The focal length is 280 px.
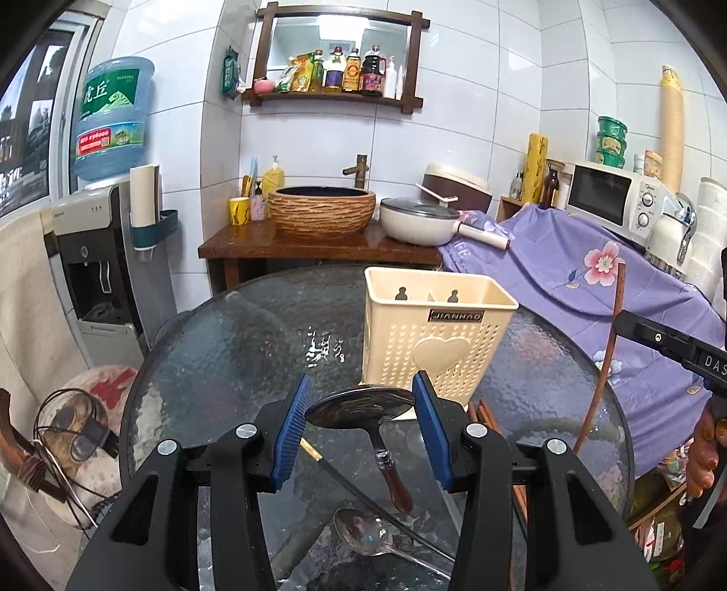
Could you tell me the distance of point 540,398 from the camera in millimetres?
334

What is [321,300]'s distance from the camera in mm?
537

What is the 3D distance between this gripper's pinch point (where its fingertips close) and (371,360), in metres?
0.124

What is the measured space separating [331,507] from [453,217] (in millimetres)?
855

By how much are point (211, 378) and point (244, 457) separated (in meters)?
0.312

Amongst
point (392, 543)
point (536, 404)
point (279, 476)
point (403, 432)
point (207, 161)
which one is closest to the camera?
point (279, 476)

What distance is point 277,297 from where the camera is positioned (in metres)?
0.532

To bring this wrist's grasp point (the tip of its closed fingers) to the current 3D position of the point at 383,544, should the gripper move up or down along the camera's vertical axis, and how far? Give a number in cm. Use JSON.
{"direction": "down", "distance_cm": 16.7}

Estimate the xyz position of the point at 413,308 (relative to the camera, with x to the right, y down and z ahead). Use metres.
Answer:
(0.041, 0.003, 0.224)

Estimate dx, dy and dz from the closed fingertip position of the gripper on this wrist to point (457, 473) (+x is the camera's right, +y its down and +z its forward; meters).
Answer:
(0.026, 0.011, -0.067)

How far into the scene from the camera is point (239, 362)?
0.359m

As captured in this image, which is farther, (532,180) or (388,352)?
(532,180)

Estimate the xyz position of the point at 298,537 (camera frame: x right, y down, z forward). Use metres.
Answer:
(-0.054, 0.195, 0.170)

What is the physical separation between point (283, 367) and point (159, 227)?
0.604 metres

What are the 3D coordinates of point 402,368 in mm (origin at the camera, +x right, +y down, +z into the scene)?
(37, 60, 259)

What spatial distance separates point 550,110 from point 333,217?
1.300 m

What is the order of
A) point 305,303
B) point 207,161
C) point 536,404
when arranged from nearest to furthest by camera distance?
point 536,404, point 305,303, point 207,161

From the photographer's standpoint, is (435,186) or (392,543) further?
(435,186)

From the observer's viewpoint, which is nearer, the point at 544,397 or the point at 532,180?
the point at 544,397

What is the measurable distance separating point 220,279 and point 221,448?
1.026 m

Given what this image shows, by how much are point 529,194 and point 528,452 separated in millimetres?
1356

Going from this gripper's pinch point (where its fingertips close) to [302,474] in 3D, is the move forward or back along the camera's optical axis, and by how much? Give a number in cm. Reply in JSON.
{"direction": "forward", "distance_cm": 9.7}

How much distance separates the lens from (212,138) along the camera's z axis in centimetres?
72.4

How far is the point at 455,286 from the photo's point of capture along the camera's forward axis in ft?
0.962

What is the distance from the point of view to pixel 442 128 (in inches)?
41.78

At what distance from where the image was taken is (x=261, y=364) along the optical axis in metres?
0.361

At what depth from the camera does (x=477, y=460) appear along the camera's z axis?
66mm
